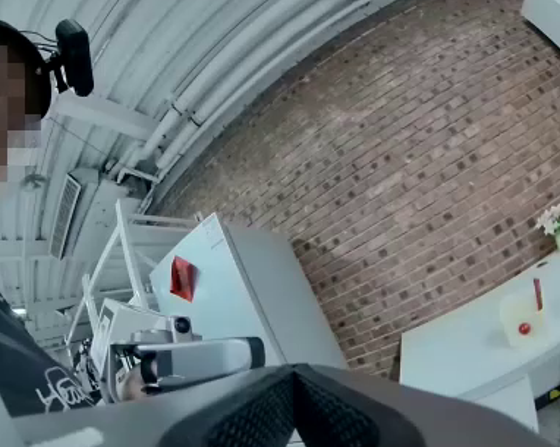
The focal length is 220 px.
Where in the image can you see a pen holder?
(516, 317)

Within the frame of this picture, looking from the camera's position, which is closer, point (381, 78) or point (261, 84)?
point (381, 78)

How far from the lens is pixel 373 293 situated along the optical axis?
101.8cm

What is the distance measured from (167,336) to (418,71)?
1.540 metres

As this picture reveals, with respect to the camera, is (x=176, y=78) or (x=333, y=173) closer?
(x=333, y=173)

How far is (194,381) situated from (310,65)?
1.725m

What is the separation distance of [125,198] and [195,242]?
1.497m

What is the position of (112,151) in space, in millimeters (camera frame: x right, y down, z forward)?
(-1460, -661, 1689)

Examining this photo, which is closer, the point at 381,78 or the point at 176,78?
the point at 381,78

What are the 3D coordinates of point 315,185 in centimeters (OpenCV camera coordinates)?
(20.1, -21.8, 124.4)

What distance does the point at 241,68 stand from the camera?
1.289 metres

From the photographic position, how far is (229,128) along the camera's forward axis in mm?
1648

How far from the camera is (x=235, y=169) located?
5.121 ft

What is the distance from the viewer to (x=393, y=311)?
95.6cm

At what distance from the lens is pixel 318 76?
1311 millimetres

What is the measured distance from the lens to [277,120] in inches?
56.11

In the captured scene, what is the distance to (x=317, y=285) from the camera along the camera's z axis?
1173 mm

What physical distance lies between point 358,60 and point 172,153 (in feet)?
4.634
